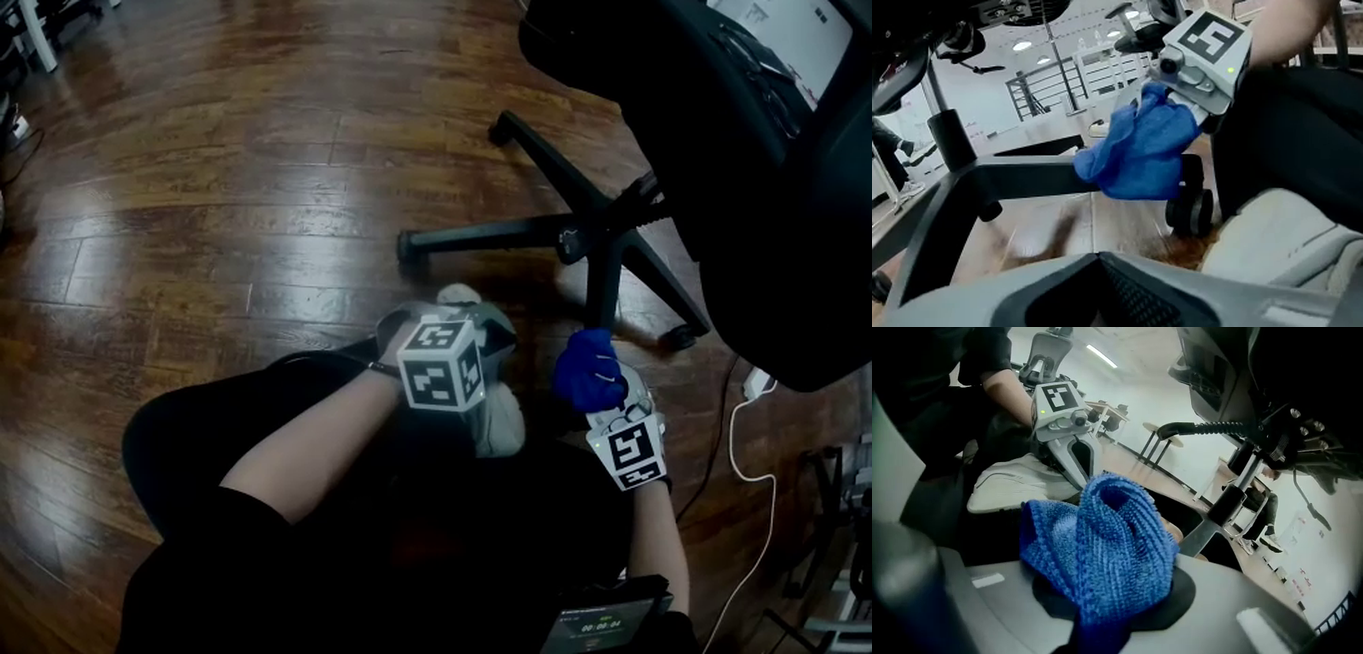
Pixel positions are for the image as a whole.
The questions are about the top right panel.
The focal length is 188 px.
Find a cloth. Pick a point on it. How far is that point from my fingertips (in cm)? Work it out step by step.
Where the fingertips would meet: pixel (1112, 248), depth ≈ 11.0 cm
Cloth: pixel (1137, 148), depth ≈ 16.5 cm
Forward = object depth - fingertip depth = 16.5 - 11.0 = 5.5 cm
Right of the fingertips ≈ 2.6 cm
Down from the fingertips ≈ -6.5 cm
Straight-line distance = √(forward² + right² + down²) = √(5.5² + 2.6² + (-6.5)²) = 8.9 cm
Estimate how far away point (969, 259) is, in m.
0.30
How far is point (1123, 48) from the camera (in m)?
1.16
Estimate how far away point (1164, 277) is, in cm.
7.6
